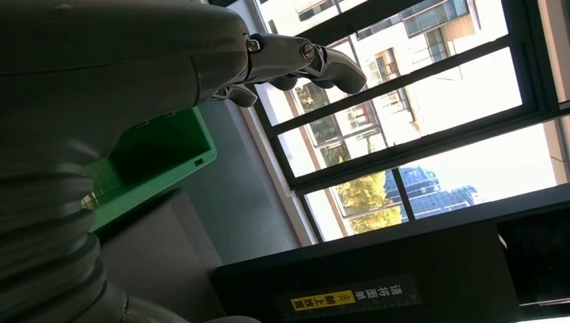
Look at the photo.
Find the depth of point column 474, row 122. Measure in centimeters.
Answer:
about 260.5 cm
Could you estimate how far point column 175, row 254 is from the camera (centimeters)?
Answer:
about 39.5 cm
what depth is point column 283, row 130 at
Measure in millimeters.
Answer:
about 3114 mm
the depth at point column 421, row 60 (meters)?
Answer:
about 2.645 m
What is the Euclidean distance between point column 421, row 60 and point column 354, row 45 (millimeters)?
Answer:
about 623 mm
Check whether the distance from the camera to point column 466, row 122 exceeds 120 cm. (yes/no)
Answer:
yes
